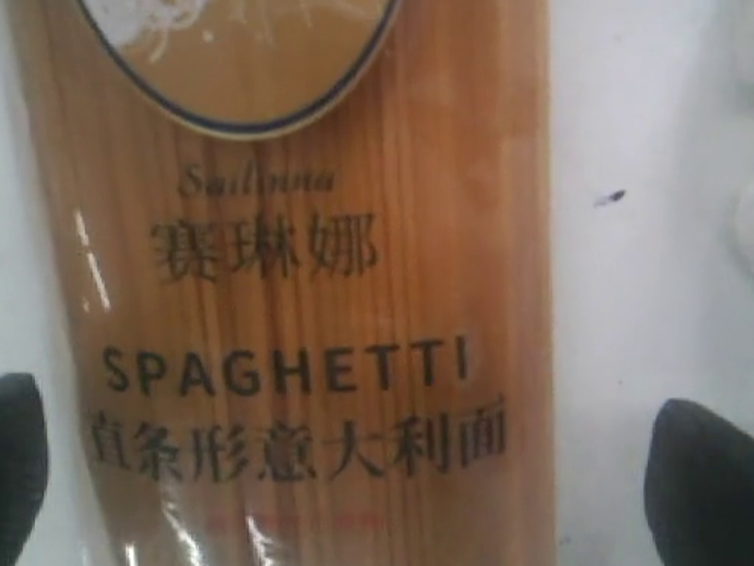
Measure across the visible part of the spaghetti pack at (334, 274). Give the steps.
Physical size ~ 8.3 cm
Opposite edges: (59, 279), (548, 271)
Apparent size = sqrt((548 - 59)**2 + (279 - 271)**2) = 489 px
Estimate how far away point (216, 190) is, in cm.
11.0
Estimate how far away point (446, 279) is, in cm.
11.4
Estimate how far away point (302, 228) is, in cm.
11.0
